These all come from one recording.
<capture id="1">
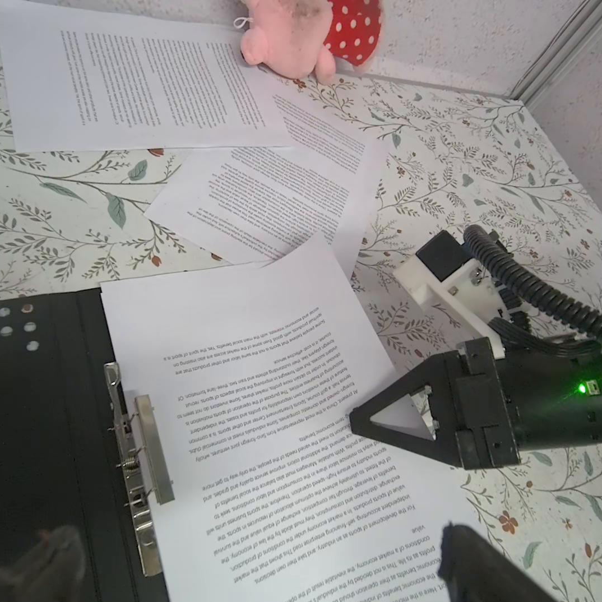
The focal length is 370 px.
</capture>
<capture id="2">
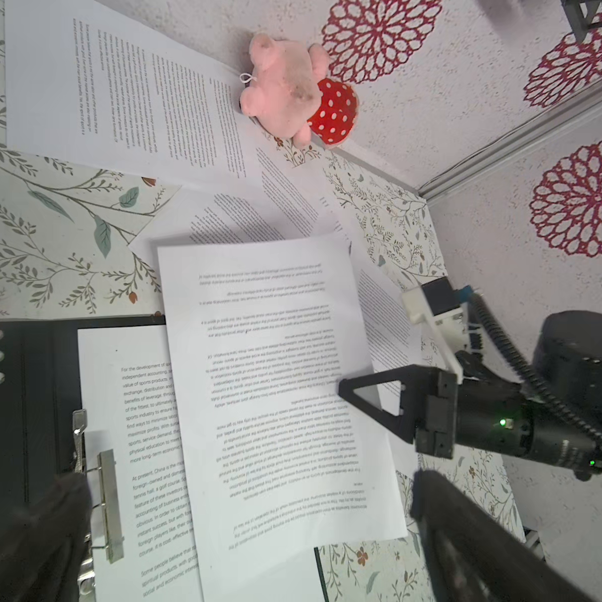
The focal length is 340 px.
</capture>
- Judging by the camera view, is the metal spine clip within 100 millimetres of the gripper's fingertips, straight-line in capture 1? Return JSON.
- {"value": false}
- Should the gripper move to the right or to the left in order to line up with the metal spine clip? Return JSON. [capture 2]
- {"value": "left"}
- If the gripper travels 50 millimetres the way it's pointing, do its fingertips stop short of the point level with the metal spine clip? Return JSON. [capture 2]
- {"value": true}
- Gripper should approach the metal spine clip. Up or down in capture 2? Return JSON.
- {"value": "down"}
